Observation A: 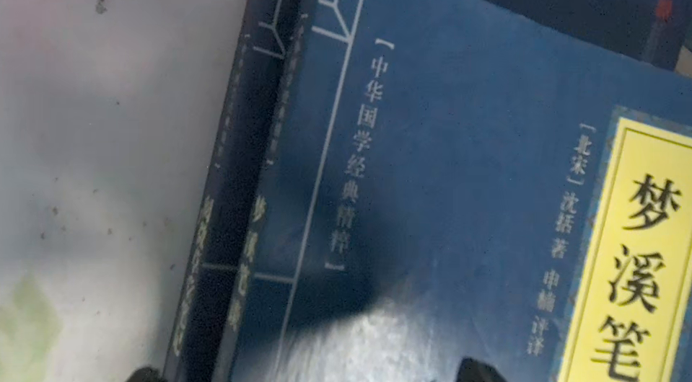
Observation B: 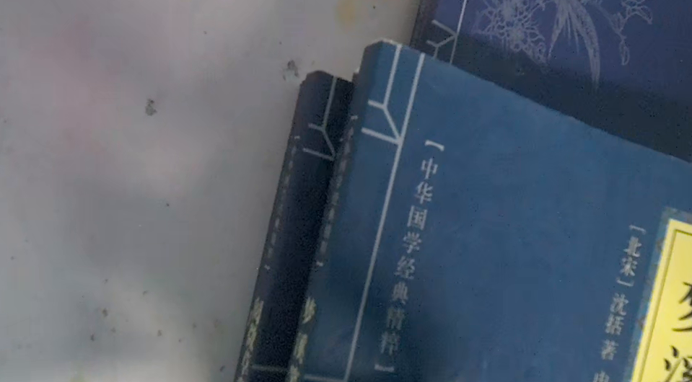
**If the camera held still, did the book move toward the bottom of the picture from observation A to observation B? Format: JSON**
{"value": "yes"}

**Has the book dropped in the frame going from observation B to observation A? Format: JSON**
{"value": "no"}

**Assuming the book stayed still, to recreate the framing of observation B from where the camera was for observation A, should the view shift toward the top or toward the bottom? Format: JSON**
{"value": "toward the top"}

